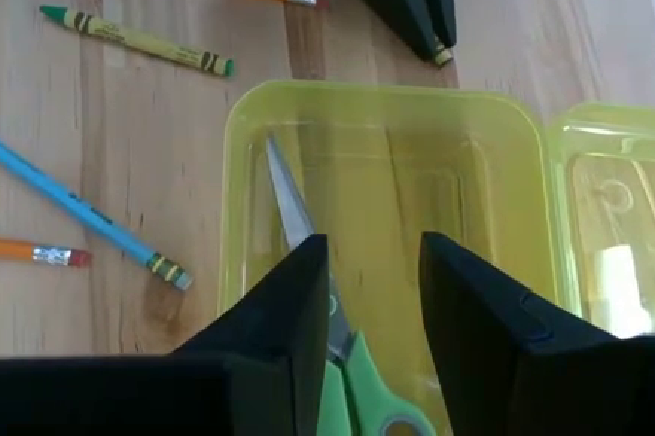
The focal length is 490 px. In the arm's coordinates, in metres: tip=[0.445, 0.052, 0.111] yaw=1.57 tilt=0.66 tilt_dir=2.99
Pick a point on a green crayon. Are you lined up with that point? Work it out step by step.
Green crayon: pixel (136, 40)
Spot straight below the gripper: (318, 284)
Offset right in the image ≈ -0.090 m
Offset up in the image ≈ 0.111 m
Image right, in the arm's axes = (cos(yaw), sin(yaw)) = (cos(1.57), sin(1.57)) = (0.001, 1.000)
Image up, in the arm's axes = (-sin(yaw), cos(yaw)) = (-1.000, 0.001)
Move = offset right × image right + offset up × image up = -0.090 × (0.001, 1.000) + 0.111 × (-1.000, 0.001) = (-0.111, -0.090) m
New position = tip + move = (0.445, 0.052) + (-0.111, -0.090) = (0.334, -0.038) m
Length of the move = √((-0.111)² + (-0.090)²) = 0.143 m
Lined up (within 0.02 m)? 0.143 ≥ 0.02, so no
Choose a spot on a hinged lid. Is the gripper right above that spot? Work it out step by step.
Hinged lid: pixel (652, 222)
Spot straight below the gripper: (318, 284)
Offset right in the image ≈ 0.182 m
Offset up in the image ≈ 0.033 m
Image right, in the arm's axes = (cos(yaw), sin(yaw)) = (cos(1.57), sin(1.57)) = (0.001, 1.000)
Image up, in the arm's axes = (-sin(yaw), cos(yaw)) = (-1.000, 0.001)
Move = offset right × image right + offset up × image up = 0.182 × (0.001, 1.000) + 0.033 × (-1.000, 0.001) = (-0.033, 0.182) m
New position = tip + move = (0.445, 0.052) + (-0.033, 0.182) = (0.412, 0.234) m
Length of the move = √((-0.033)² + 0.182²) = 0.185 m
Lined up (within 0.02 m)? 0.185 ≥ 0.02, so no
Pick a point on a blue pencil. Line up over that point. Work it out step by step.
Blue pencil: pixel (5, 161)
Spot straight below the gripper: (318, 284)
Offset right in the image ≈ -0.138 m
Offset up in the image ≈ 0.049 m
Image right, in the arm's axes = (cos(yaw), sin(yaw)) = (cos(1.57), sin(1.57)) = (0.001, 1.000)
Image up, in the arm's axes = (-sin(yaw), cos(yaw)) = (-1.000, 0.001)
Move = offset right × image right + offset up × image up = -0.138 × (0.001, 1.000) + 0.049 × (-1.000, 0.001) = (-0.049, -0.138) m
New position = tip + move = (0.445, 0.052) + (-0.049, -0.138) = (0.396, -0.086) m
Length of the move = √((-0.049)² + (-0.138)²) = 0.146 m
Lined up to begin with (within 0.02 m)? 0.146 ≥ 0.02, so no
